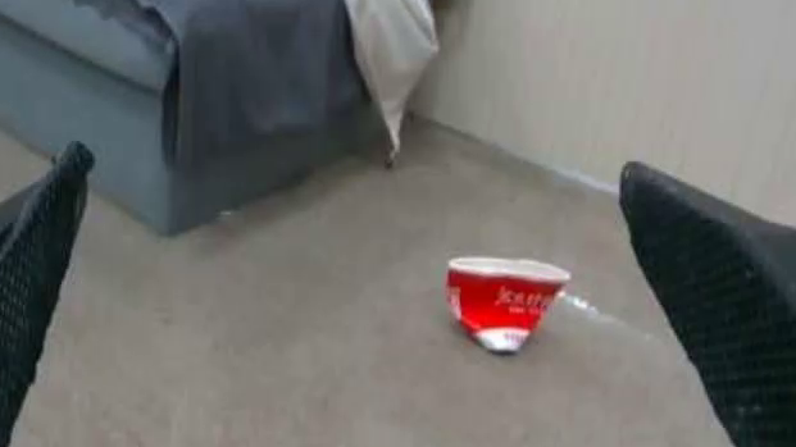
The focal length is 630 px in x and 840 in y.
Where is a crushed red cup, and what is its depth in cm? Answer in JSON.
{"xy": [501, 299], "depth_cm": 77.3}
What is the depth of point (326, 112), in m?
1.035
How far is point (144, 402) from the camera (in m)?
0.652
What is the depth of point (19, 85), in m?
1.077
